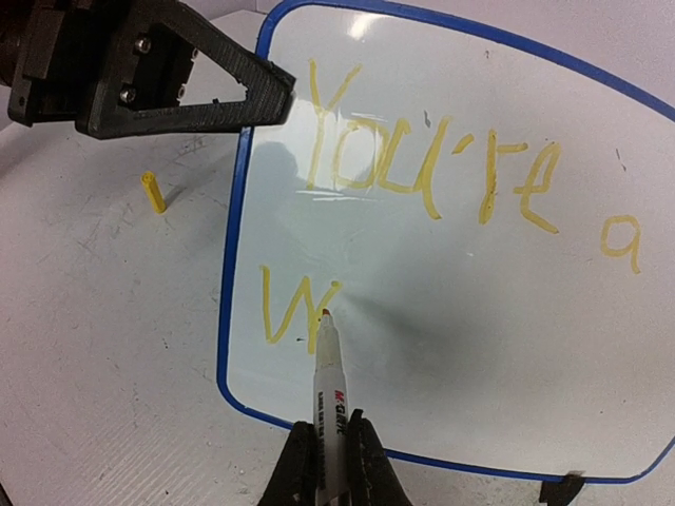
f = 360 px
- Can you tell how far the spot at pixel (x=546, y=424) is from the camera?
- 0.151 m
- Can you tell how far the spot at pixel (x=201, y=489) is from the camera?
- 0.182 m
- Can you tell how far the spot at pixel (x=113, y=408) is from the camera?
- 0.205 m
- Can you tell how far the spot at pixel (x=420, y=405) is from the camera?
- 0.163 m
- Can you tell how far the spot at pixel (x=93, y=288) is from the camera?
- 0.257 m
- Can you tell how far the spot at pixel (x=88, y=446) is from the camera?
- 0.186 m
